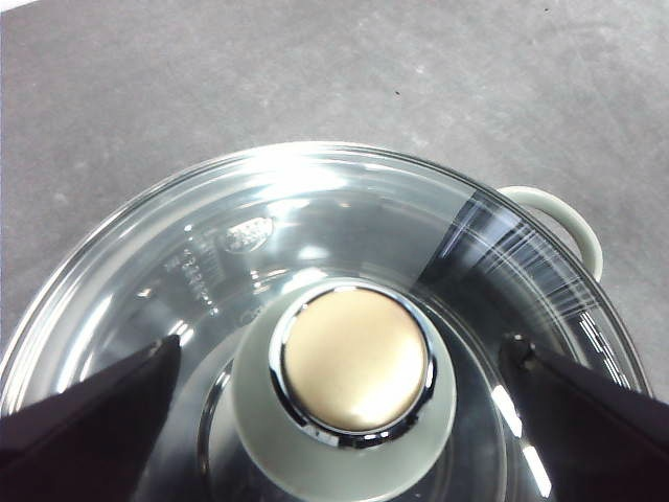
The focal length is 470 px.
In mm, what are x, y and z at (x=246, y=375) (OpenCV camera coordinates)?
(-29, 38, 144)

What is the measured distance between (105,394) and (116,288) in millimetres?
112

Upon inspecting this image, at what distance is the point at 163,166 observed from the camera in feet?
1.25

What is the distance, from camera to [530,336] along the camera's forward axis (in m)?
0.22

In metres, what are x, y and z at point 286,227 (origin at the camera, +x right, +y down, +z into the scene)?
(-0.027, -0.012, 0.231)

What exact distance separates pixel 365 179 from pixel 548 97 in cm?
32.6

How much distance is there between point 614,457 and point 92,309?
0.18 meters

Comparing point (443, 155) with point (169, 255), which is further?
point (443, 155)

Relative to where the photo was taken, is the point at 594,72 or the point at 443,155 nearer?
the point at 443,155

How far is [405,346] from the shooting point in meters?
0.14

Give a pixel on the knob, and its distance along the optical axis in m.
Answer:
[354, 391], 0.129 m

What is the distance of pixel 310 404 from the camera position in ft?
0.41

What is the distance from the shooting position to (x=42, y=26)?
0.45 metres

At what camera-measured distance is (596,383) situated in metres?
0.10

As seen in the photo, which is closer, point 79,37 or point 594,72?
point 79,37

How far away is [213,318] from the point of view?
23.2 cm

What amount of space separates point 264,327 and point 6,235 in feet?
0.99

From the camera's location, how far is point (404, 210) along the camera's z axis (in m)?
0.23
